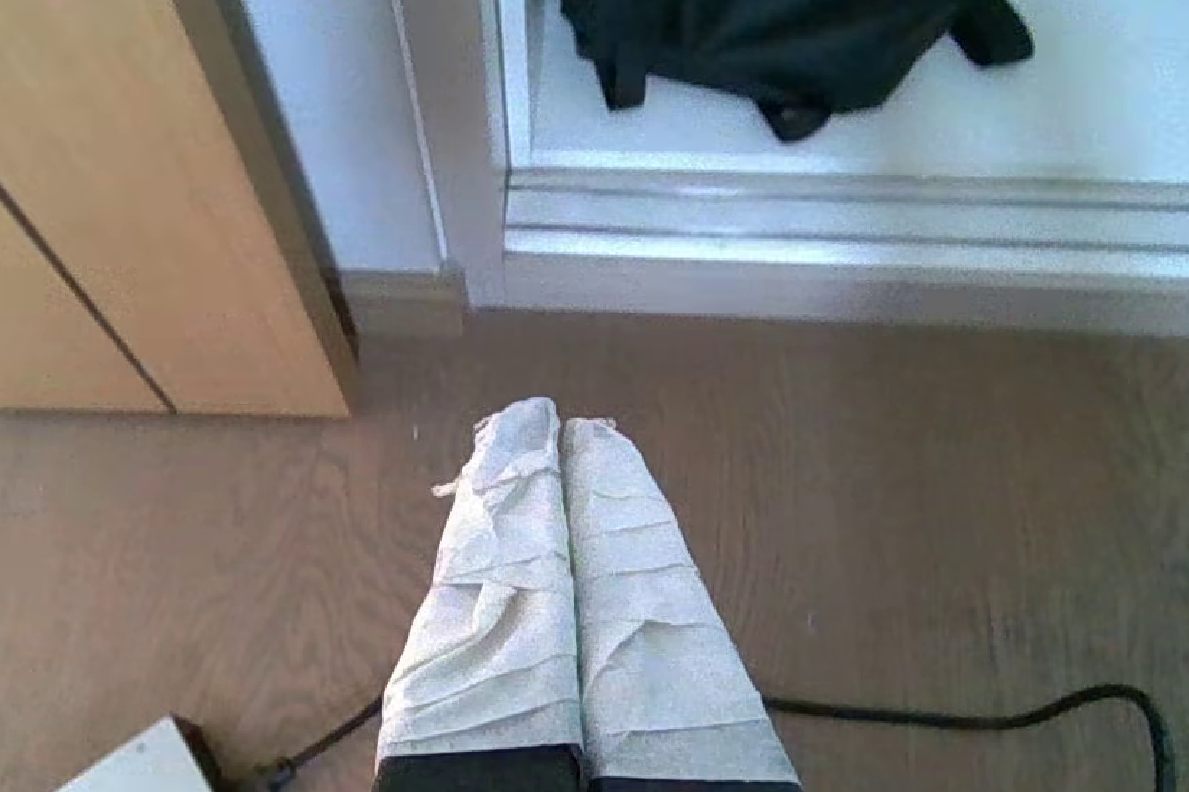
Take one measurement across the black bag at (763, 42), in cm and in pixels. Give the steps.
Physical size ~ 38.1 cm
Opposite edges: (576, 42), (1030, 42)
Apparent size = 1030 - 576 = 454 px
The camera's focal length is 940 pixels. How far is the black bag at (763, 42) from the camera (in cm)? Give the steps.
Depth = focal length * physical size / apparent size = 940 * 38.1 / 454 = 78.9 cm
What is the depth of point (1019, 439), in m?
0.72
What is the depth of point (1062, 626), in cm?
66.3
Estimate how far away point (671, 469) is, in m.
0.73
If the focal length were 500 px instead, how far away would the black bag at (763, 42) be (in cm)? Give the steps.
Depth = focal length * physical size / apparent size = 500 * 38.1 / 454 = 42.0 cm
